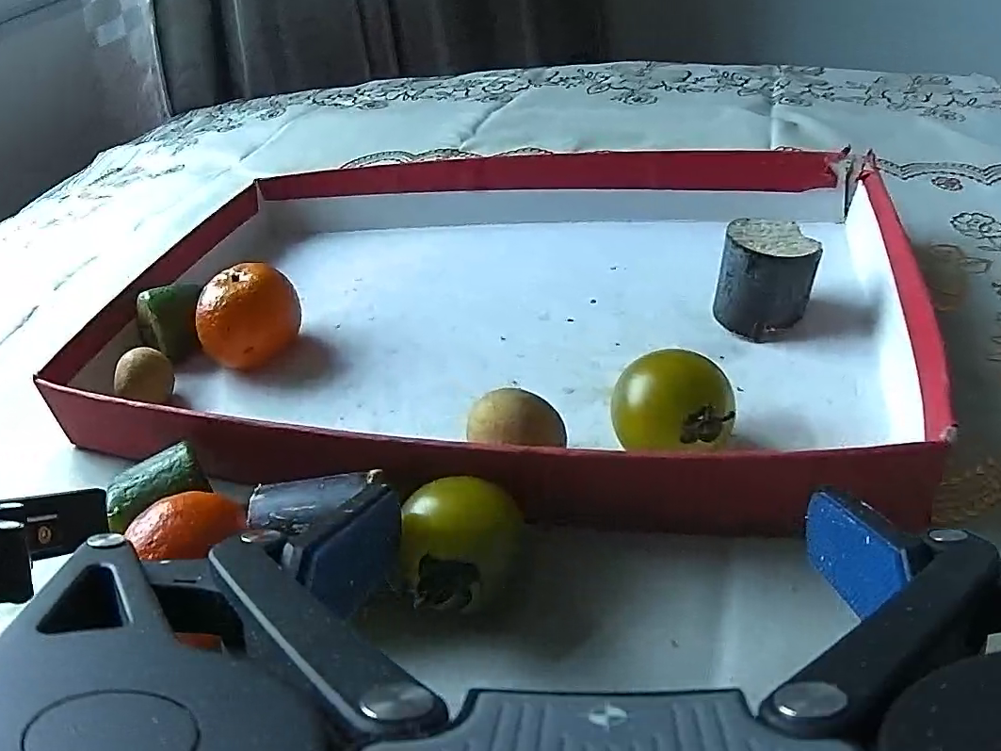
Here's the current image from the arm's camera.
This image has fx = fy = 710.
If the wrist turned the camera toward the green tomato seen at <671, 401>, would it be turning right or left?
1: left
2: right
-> 2
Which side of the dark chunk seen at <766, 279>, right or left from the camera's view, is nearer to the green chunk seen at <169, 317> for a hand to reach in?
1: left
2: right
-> 1
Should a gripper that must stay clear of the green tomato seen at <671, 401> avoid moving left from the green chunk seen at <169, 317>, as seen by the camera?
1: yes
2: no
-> 2
